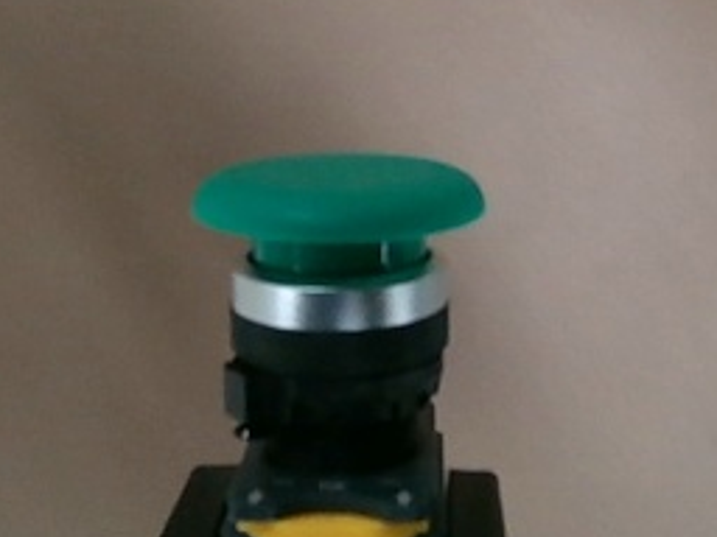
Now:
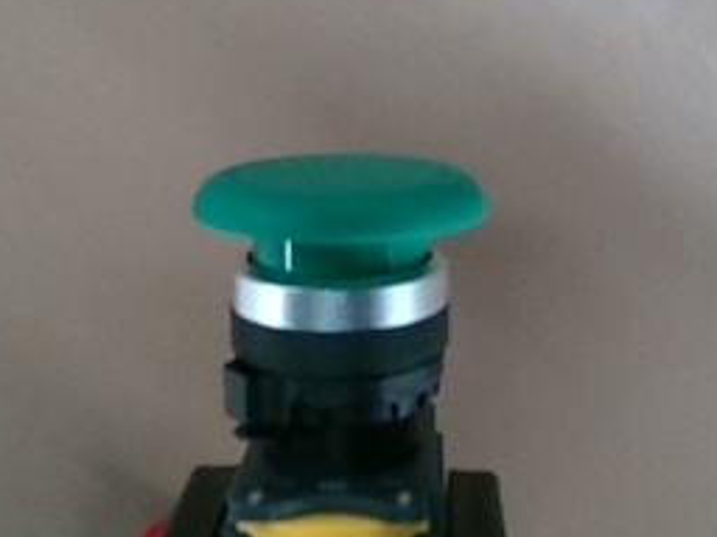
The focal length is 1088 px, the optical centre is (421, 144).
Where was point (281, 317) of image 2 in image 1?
moved
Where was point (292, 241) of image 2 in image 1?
moved
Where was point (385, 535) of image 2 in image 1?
moved
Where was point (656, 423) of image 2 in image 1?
out of view
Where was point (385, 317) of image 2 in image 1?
moved
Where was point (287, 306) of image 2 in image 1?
moved
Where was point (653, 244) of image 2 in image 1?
out of view
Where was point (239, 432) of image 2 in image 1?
on the gripper
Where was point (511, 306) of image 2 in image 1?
out of view
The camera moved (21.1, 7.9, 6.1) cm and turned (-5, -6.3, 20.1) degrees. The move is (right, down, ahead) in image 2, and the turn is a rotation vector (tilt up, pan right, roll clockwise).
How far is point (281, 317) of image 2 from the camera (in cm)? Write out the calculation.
Same point in image 1: it moved, so can't triangulate
Estimated depth ≈ 13.9 cm
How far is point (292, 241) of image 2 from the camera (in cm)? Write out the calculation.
Same point in image 1: it moved, so can't triangulate
Estimated depth ≈ 14.1 cm
